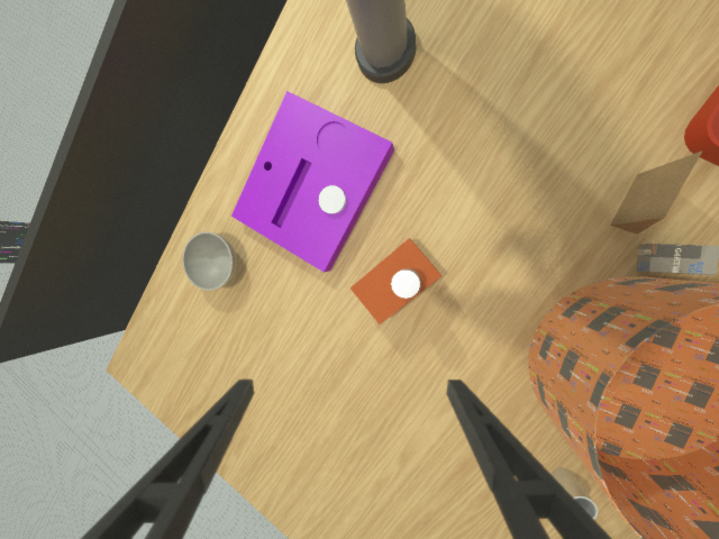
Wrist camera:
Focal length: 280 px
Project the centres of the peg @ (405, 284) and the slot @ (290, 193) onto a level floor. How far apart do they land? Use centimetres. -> 23
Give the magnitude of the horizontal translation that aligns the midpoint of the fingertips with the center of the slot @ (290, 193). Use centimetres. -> 23
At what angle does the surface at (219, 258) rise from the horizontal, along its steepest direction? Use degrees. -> 1
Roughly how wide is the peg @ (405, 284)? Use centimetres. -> 3
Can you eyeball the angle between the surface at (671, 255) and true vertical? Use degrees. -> 90
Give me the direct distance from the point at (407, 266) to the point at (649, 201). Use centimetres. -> 28
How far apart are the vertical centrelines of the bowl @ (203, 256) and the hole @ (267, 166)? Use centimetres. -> 19
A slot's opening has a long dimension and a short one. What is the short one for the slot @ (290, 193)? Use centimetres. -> 2
